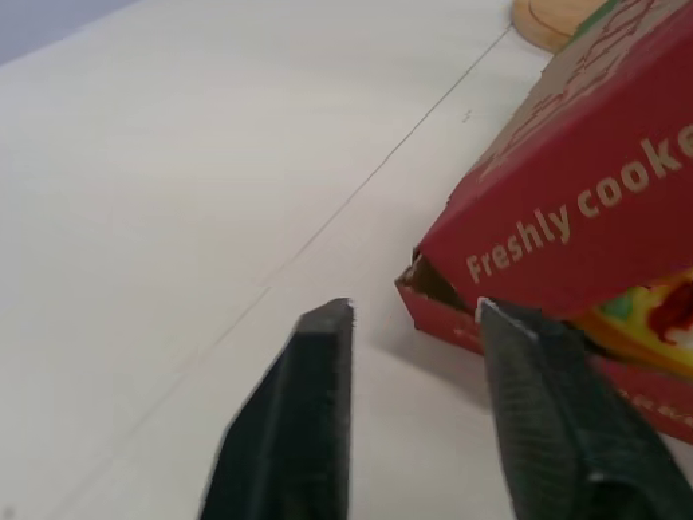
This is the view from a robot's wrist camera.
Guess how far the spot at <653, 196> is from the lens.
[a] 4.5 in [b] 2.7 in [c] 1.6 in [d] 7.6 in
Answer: a
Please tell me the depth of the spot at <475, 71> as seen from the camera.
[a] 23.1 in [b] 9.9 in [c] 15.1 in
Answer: c
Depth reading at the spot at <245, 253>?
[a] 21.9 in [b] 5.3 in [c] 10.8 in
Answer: c
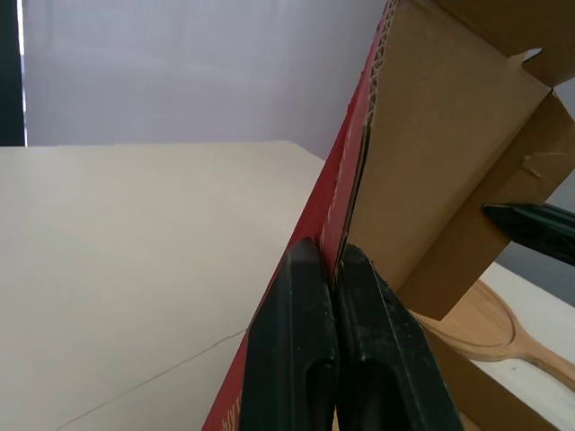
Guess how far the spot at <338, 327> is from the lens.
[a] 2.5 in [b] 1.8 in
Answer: a
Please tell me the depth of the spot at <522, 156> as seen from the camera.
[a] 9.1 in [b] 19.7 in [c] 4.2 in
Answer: a
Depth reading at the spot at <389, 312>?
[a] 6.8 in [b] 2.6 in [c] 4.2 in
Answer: b
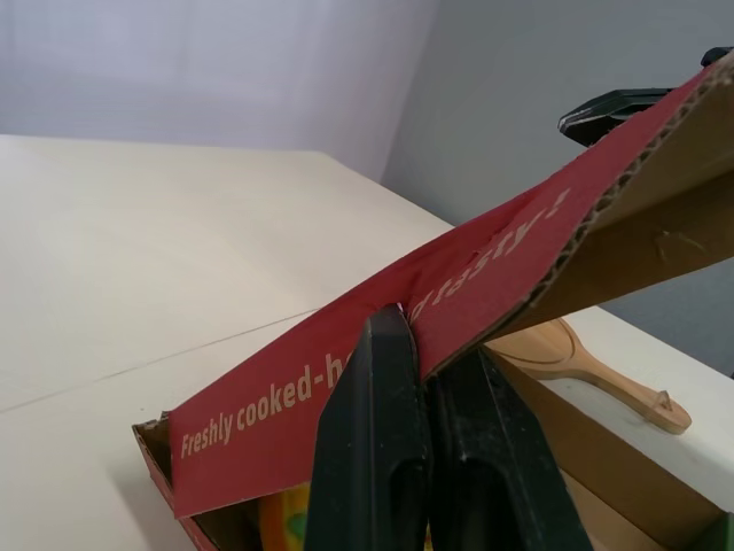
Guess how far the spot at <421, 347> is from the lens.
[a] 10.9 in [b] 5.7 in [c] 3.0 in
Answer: c
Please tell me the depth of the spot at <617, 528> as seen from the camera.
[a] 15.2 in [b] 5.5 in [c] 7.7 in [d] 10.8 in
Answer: d
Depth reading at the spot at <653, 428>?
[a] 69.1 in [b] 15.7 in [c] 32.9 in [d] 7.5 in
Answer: b
